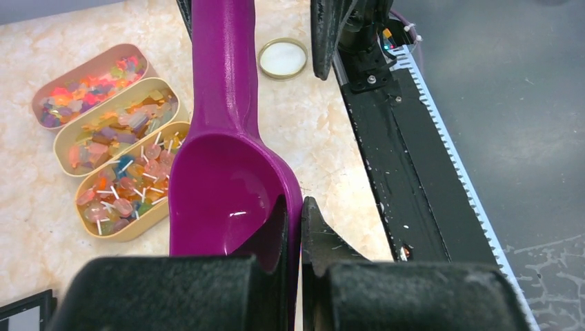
Counting only the direction the gripper points, the magenta scoop is ahead of the jaw tips by 0.5 cm.
To grasp the magenta scoop, the jaws have to slide left.
